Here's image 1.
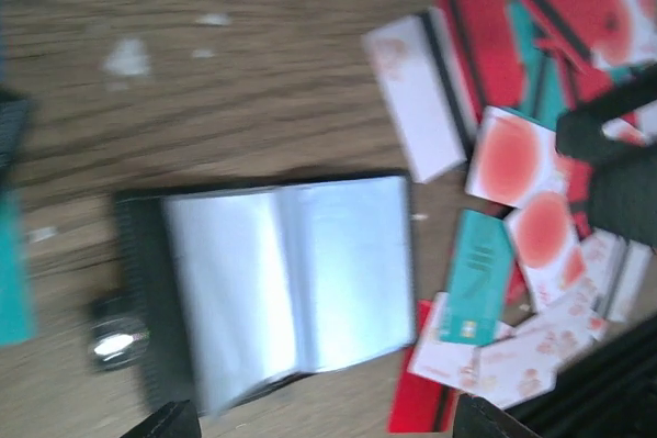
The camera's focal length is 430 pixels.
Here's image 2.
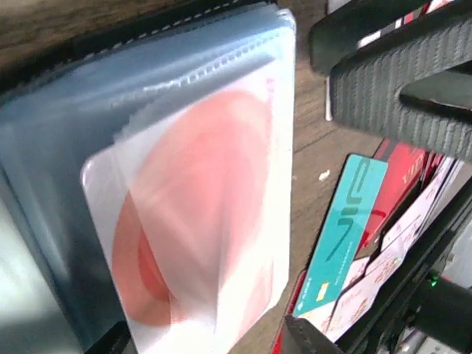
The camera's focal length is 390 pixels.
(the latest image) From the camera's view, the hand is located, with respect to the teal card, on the left.
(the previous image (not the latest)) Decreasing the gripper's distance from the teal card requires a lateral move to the right.
